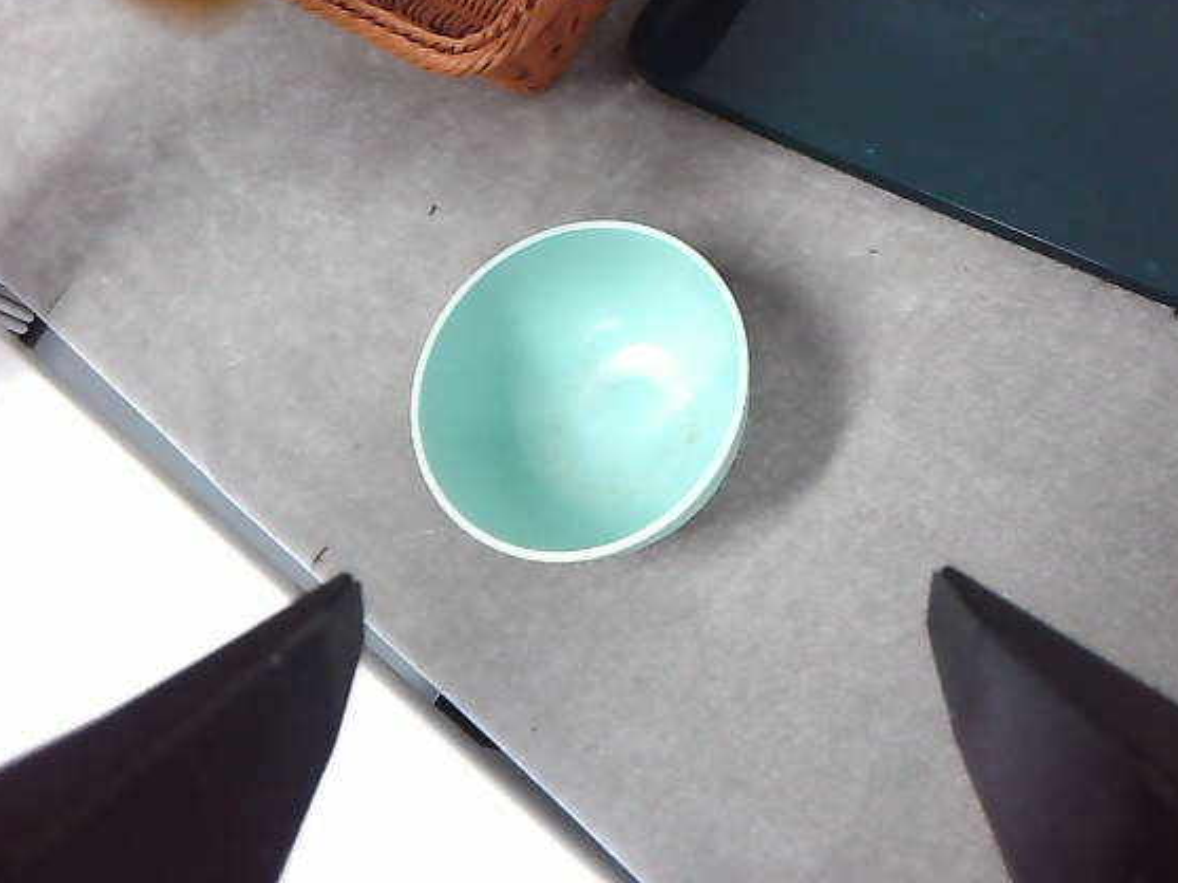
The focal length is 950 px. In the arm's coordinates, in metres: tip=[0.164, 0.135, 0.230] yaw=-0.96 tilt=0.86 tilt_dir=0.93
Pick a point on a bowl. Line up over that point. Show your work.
Bowl: at (583, 374)
Where the gripper would land: (868, 732)
Error right in the picture ≈ -0.097 m
Error up in the picture ≈ 0.132 m
Picture right, in the arm's axes = (cos(yaw), sin(yaw)) = (cos(-0.96), sin(-0.96)) = (0.574, -0.819)
Picture up, in the arm's axes = (-sin(yaw), cos(yaw)) = (0.819, 0.574)
Move = error right × picture right + error up × picture up = -0.097 × (0.574, -0.819) + 0.132 × (0.819, 0.574) = (0.052, 0.155) m
Goal = tip + move = (0.164, 0.135) + (0.052, 0.155) = (0.216, 0.290) m
Length of the move = √(0.052² + 0.155²) = 0.163 m
Lined up to begin with (within 0.02 m)? 0.163 ≥ 0.02, so no
